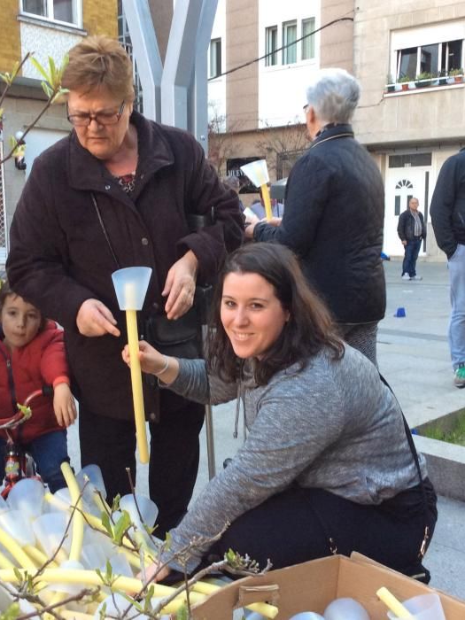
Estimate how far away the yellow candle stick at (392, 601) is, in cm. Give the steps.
Edges: (378, 589), (409, 619)
Physical size ≈ 9.0 cm
Size in the image = √((409 - 378)² + (619 - 589)²) = 43 px
Focal length ≈ 750 px
Depth = focal length × physical size / size in the image = 750 × 9.0 / 43 = 157.0 cm
